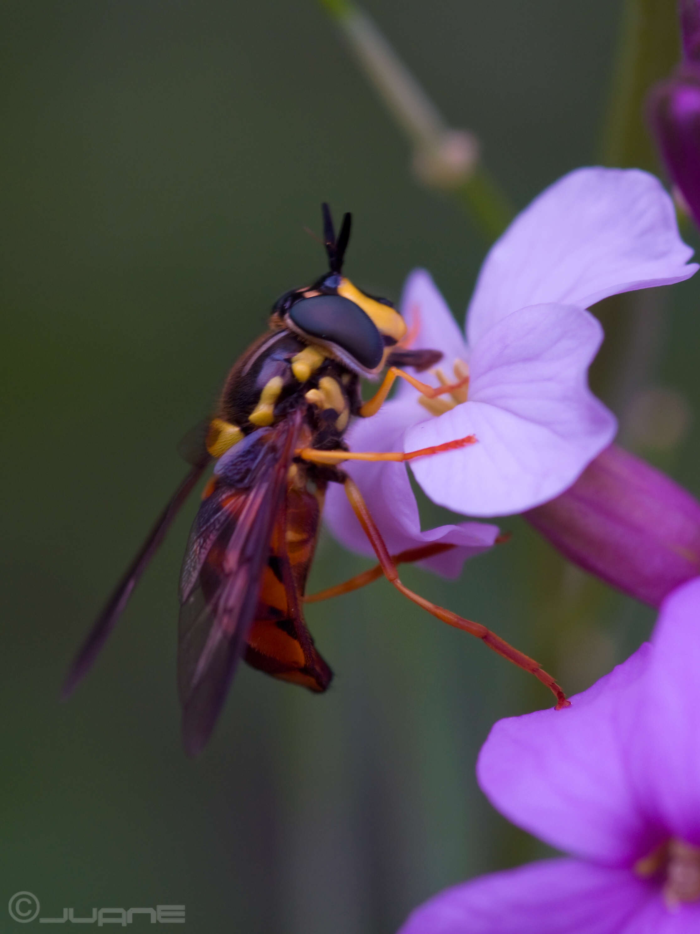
<question>How far away from the viewer does the wasp-mimic fly sit? No need to be exact.</question>
<answer>~0.05 meters</answer>
<question>The flower petal near (576, 770) — depth? No need to be exact.</question>
<answer>~0.04 meters</answer>
